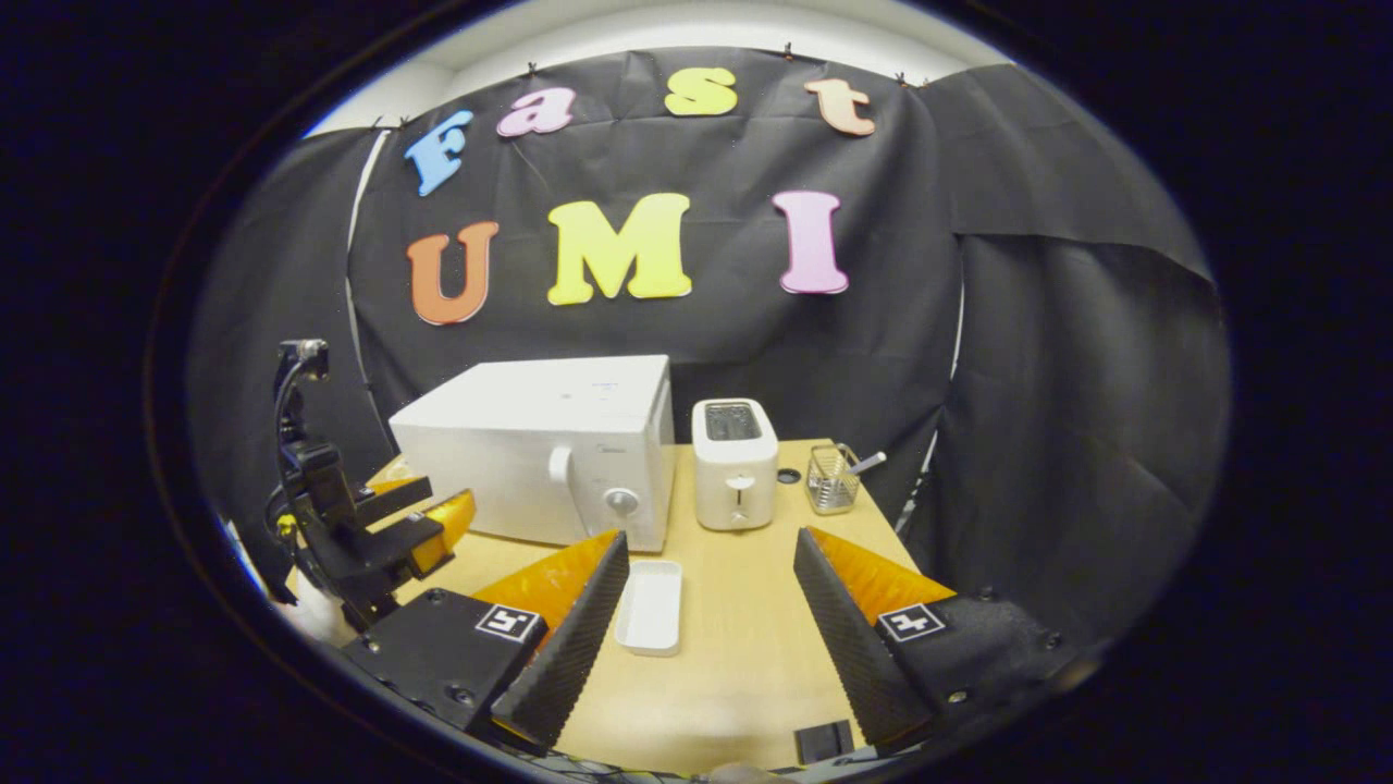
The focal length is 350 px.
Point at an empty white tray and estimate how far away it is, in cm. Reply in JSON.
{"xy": [651, 607], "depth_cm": 36.1}
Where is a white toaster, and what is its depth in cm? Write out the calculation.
Location: (737, 467)
Opposite edges: (695, 464), (776, 464)
Apparent size = 776 - 695 = 81 px
Actual size ≈ 11.5 cm
Depth = focal length × actual size / apparent size = 350 × 11.5 / 81 = 49.7 cm
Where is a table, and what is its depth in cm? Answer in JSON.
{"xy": [740, 652], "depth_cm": 30.1}
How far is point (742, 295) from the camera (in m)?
0.793
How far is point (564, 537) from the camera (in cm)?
45.1
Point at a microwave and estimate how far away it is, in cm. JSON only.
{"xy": [544, 463], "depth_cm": 39.4}
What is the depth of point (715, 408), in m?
0.636
